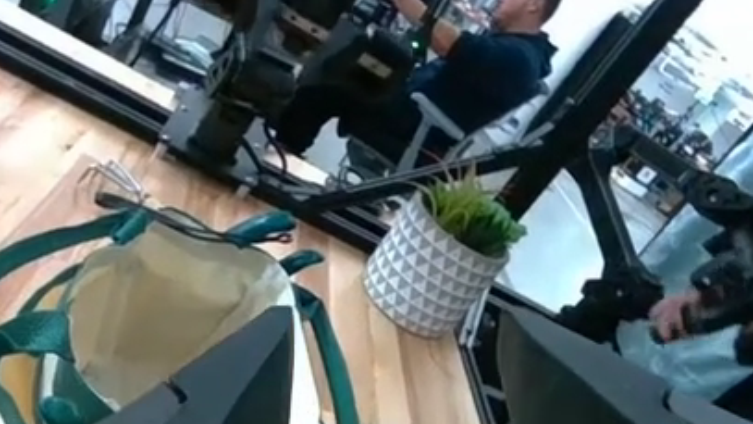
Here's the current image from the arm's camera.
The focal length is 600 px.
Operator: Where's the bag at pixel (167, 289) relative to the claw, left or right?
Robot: left
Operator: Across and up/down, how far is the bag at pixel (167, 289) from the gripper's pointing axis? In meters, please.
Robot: left 0.124, down 0.107
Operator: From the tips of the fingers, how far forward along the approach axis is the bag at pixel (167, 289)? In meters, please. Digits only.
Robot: 0.255
